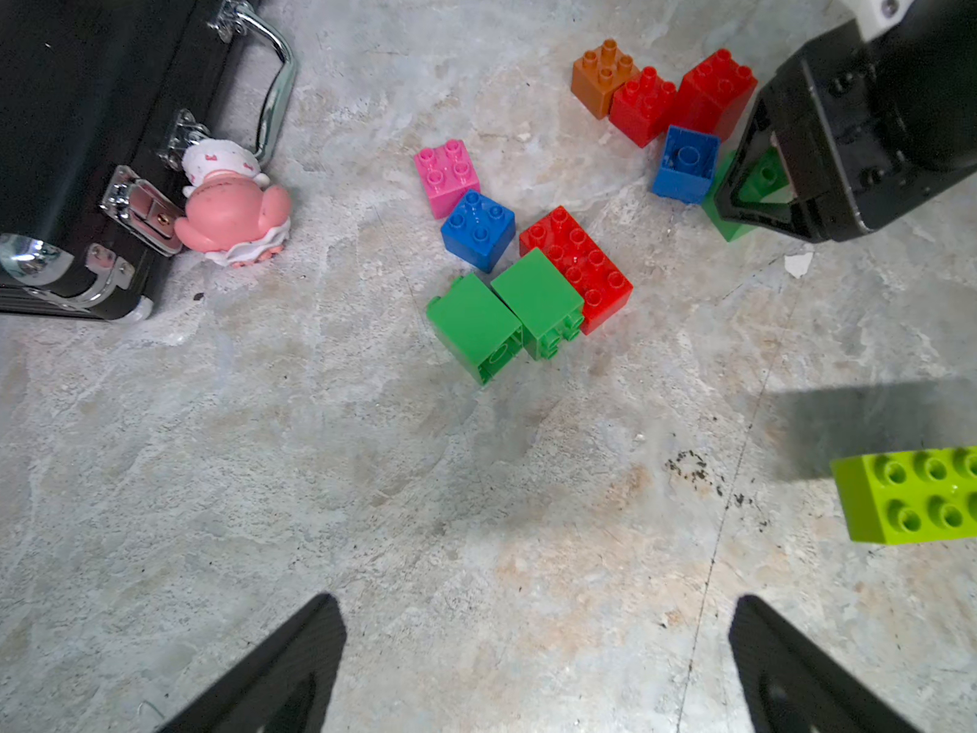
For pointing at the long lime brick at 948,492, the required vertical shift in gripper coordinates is down.
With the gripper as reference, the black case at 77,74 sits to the left.
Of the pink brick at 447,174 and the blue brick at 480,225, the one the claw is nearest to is the blue brick.
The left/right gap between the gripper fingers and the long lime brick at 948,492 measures 159 mm to the right.
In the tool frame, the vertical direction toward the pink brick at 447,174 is up.
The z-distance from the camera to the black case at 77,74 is 206 mm.
